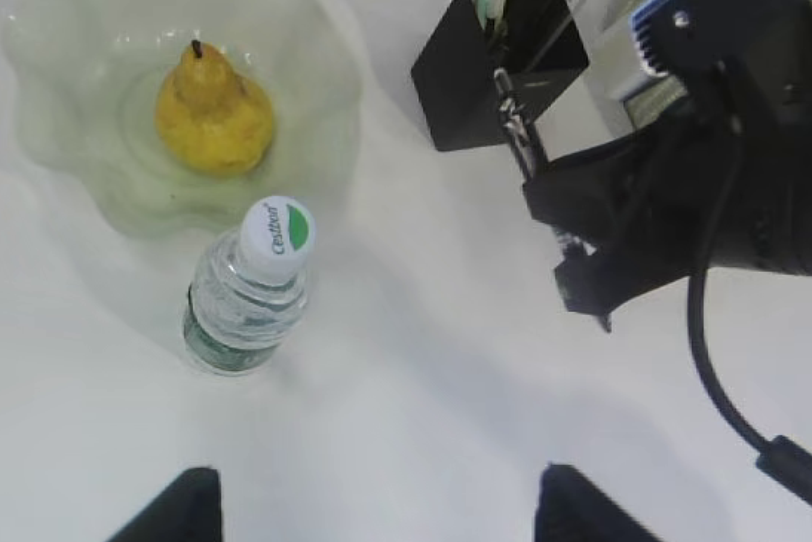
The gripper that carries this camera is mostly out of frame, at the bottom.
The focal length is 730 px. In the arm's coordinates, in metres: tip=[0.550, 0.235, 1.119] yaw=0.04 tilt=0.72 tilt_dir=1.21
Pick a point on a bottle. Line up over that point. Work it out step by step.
Bottle: pixel (250, 287)
Where the gripper would land: (188, 531)
Error right in the image ≈ 0.006 m
Error up in the image ≈ 0.108 m
Image right, in the arm's axes = (cos(yaw), sin(yaw)) = (cos(0.04), sin(0.04)) = (0.999, 0.040)
Image up, in the arm's axes = (-sin(yaw), cos(yaw)) = (-0.040, 0.999)
Move = error right × image right + error up × image up = 0.006 × (0.999, 0.040) + 0.108 × (-0.040, 0.999) = (0.002, 0.108) m
Goal = tip + move = (0.550, 0.235) + (0.002, 0.108) = (0.552, 0.343) m
Length of the move = √(0.002² + 0.108²) = 0.108 m
Lined up to begin with (within 0.02 m)? 0.108 ≥ 0.02, so no
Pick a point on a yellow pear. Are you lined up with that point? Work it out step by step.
Yellow pear: pixel (213, 113)
Where the gripper would land: (188, 531)
Error right in the image ≈ -0.009 m (as if seen from straight overhead; perspective puts the point's pixel right of the landing spot)
Error up in the image ≈ 0.244 m
Image right, in the arm's axes = (cos(yaw), sin(yaw)) = (cos(0.04), sin(0.04)) = (0.999, 0.040)
Image up, in the arm's axes = (-sin(yaw), cos(yaw)) = (-0.040, 0.999)
Move = error right × image right + error up × image up = -0.009 × (0.999, 0.040) + 0.244 × (-0.040, 0.999) = (-0.019, 0.243) m
Goal = tip + move = (0.550, 0.235) + (-0.019, 0.243) = (0.531, 0.478) m
Length of the move = √((-0.019)² + 0.243²) = 0.244 m
Lined up (within 0.02 m)? 0.244 ≥ 0.02, so no
